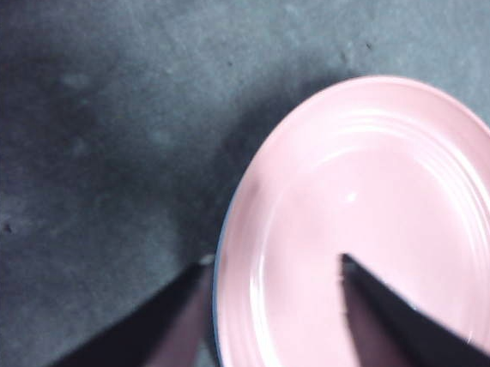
> Fingertips to the plate at <275, 260>: how far (inches)? Answer in JSON.
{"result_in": 2.5}
